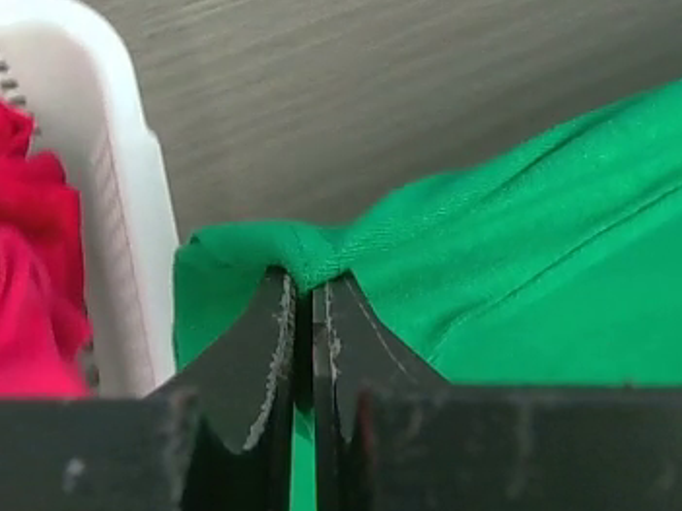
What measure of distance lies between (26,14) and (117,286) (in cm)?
11.3

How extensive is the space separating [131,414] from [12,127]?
313 millimetres

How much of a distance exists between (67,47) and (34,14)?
1.6 centimetres

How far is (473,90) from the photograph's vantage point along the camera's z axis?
1.328 feet

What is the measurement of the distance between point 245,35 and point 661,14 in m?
0.24

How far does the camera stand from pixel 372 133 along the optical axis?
1.295ft

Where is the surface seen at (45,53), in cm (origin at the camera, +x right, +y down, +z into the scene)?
(-11.4, -7.8, 28.6)

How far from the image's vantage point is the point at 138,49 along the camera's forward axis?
1.246 feet

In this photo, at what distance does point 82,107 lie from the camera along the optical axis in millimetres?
304

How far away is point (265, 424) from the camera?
73mm

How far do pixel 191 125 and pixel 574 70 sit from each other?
21.0 centimetres

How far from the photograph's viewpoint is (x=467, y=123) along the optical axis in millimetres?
403

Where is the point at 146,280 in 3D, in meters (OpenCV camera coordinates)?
(-0.069, 0.009, 0.271)

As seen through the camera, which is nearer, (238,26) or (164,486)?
(164,486)

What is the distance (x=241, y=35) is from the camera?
38.8cm

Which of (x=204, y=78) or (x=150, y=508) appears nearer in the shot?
(x=150, y=508)

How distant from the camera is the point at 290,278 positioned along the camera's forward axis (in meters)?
0.13

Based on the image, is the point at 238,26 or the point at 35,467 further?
the point at 238,26

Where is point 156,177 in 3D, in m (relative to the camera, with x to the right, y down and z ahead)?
(-0.067, -0.028, 0.274)

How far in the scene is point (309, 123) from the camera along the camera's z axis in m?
0.39

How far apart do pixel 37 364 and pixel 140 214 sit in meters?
0.07
